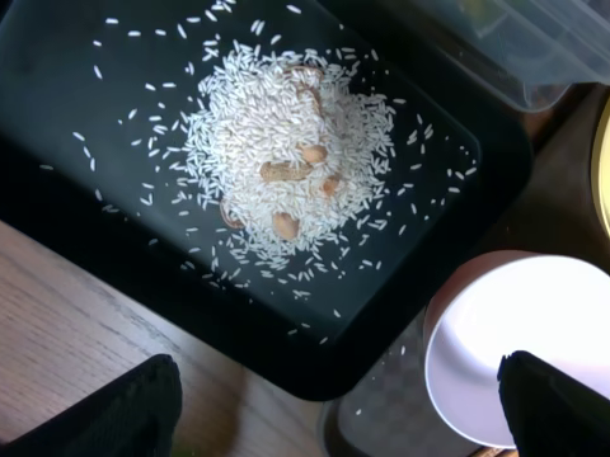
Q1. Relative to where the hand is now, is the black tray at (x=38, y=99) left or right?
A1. left

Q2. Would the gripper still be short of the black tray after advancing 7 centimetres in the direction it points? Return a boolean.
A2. true

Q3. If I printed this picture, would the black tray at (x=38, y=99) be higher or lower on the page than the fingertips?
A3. higher

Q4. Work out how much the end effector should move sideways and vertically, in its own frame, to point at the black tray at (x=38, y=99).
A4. left: 15.8 centimetres / up: 3.9 centimetres

